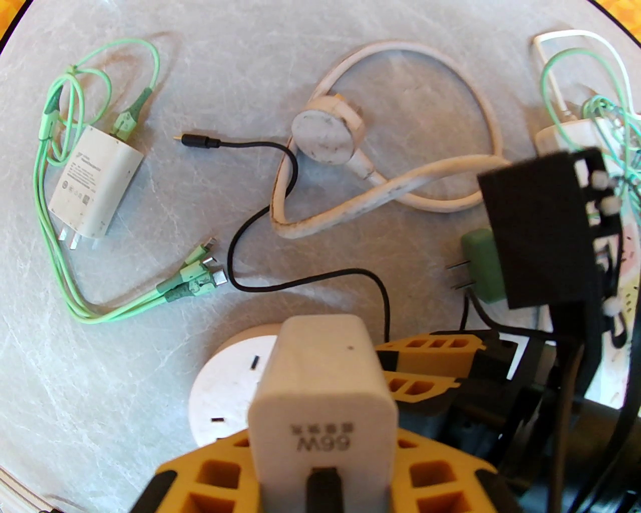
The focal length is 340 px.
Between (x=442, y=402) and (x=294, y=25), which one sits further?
(x=294, y=25)

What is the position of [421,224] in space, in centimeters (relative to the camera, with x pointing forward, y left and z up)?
(18.8, -6.1, 2.5)

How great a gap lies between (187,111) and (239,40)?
2.37 inches

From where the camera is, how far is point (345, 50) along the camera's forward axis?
17.9 cm

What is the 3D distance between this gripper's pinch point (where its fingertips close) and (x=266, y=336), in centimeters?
8.3

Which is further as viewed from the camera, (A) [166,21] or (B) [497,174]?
(A) [166,21]

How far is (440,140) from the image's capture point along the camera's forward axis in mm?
185

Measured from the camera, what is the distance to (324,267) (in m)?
0.19

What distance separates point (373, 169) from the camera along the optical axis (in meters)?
0.17

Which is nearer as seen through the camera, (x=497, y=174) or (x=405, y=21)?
(x=497, y=174)

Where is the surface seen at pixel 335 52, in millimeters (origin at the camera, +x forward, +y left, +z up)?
(179, -12, 135)

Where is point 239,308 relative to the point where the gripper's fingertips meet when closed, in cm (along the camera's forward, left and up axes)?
(9.3, 3.8, 2.3)

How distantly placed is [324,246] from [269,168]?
0.05 meters

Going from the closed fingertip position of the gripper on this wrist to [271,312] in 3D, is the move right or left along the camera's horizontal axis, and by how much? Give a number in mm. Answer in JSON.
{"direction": "left", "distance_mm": 20}

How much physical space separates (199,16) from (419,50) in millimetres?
155

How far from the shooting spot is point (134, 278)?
0.18m

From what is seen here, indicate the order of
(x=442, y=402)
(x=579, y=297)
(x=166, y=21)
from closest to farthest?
1. (x=579, y=297)
2. (x=442, y=402)
3. (x=166, y=21)

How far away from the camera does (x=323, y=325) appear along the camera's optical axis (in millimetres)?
93

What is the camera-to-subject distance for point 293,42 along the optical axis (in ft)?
0.58

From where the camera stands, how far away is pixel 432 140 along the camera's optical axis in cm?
18.5

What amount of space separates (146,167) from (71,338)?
12.9 centimetres

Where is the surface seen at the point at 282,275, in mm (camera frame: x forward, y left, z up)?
(185, 19, -5)

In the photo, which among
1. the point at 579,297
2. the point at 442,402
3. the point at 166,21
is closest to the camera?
the point at 579,297

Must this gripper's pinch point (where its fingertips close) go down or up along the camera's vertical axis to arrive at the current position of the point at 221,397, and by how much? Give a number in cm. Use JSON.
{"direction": "down", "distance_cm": 2.7}

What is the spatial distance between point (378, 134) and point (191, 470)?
185 millimetres

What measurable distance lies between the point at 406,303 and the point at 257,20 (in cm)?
20.8

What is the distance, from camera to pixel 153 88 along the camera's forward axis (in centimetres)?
17.4
